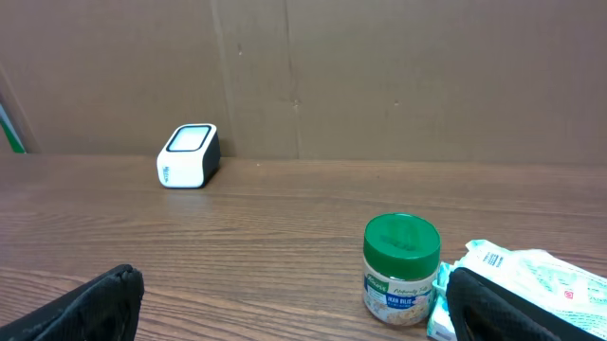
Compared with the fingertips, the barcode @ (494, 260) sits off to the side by seventeen centimetres to the right.
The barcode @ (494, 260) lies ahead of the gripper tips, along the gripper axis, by fourteen centimetres.
